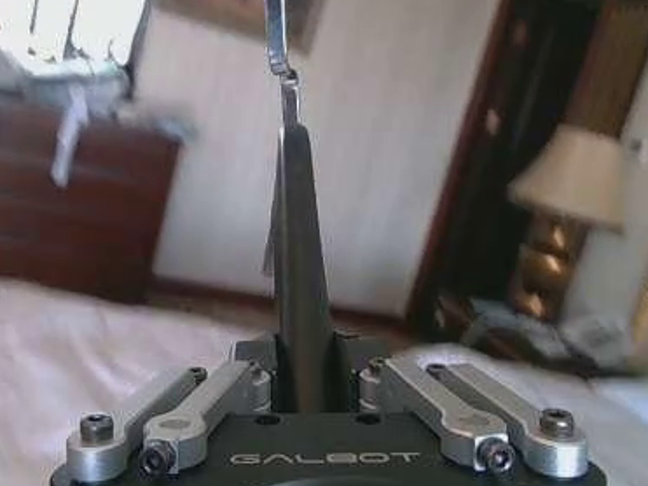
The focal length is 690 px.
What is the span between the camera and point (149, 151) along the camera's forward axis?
9.548 ft

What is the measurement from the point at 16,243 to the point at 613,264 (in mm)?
2421

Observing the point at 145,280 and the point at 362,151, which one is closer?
the point at 145,280

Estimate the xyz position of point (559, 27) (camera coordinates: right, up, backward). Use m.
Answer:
(1.264, 1.164, -3.733)

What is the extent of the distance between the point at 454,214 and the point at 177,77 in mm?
1707

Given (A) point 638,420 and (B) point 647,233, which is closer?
(A) point 638,420

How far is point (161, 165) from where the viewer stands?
2946 mm

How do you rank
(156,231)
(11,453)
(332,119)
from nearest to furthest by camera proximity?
(11,453)
(156,231)
(332,119)

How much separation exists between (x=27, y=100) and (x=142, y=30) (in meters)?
0.728

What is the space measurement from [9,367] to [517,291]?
6.988 feet

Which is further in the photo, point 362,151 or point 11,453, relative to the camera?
point 362,151

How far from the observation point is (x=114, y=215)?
2.940m

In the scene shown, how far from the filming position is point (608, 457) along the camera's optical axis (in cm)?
151.3

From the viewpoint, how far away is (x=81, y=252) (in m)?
2.932

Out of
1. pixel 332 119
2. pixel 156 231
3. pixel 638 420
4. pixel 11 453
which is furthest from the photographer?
pixel 332 119

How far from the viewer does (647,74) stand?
275.1 centimetres

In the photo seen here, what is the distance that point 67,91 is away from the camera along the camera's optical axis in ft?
9.014

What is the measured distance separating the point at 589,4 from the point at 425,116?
100.5 centimetres

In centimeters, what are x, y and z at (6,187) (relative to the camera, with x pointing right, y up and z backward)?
(-132.5, 22.8, -275.7)

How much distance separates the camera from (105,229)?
294.5 cm

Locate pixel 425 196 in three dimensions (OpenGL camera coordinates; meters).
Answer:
(0.572, 0.269, -3.988)

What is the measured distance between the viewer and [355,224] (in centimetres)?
388.9

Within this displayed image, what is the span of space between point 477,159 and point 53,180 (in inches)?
88.95
